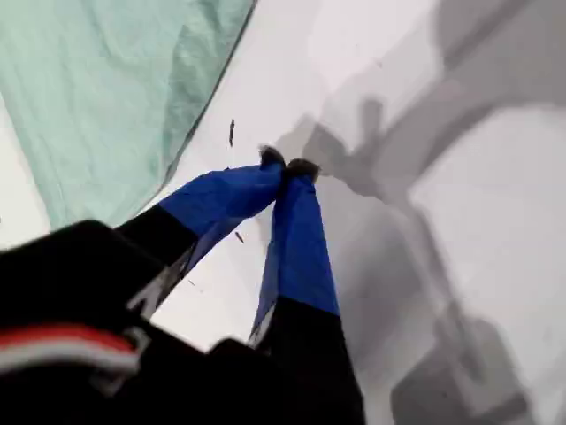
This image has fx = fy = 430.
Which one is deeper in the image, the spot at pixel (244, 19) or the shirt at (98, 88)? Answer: The shirt at (98, 88)
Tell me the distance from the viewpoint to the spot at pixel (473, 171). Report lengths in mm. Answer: 145 millimetres
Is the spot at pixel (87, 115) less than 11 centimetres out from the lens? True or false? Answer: False
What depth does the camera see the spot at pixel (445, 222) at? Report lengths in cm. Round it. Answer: 15 centimetres
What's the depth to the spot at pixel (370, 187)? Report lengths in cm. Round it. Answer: 17 centimetres
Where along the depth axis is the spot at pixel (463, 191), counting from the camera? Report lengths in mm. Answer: 148 millimetres
